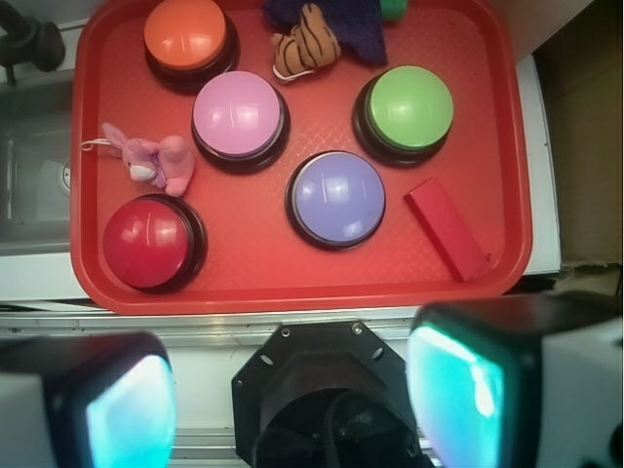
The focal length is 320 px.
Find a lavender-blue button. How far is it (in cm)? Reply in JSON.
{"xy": [339, 198], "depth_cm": 25.6}
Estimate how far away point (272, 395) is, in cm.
23.1
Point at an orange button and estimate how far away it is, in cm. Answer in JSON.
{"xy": [185, 33], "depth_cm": 25.5}
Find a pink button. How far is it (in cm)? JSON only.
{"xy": [239, 118], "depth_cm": 25.2}
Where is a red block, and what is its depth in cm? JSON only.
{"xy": [446, 228], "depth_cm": 27.9}
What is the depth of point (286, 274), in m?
0.28
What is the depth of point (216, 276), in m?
0.28
